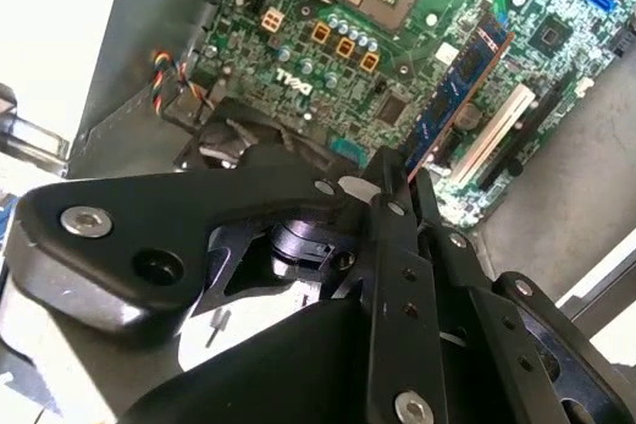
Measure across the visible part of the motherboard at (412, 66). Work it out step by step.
Actual size ≈ 28.2 cm
Endpoints: (194, 66), (606, 66)
Size in the image = 606 − 194 = 412 px
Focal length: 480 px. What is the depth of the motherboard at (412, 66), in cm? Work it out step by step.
Distance from the camera = focal length × actual size / size in the image = 480 × 28.2 / 412 = 32.9 cm
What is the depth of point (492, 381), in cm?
7.7
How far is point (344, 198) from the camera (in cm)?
11.8
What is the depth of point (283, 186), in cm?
10.8
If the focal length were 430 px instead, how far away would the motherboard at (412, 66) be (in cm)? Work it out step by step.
Distance from the camera = focal length × actual size / size in the image = 430 × 28.2 / 412 = 29.4 cm
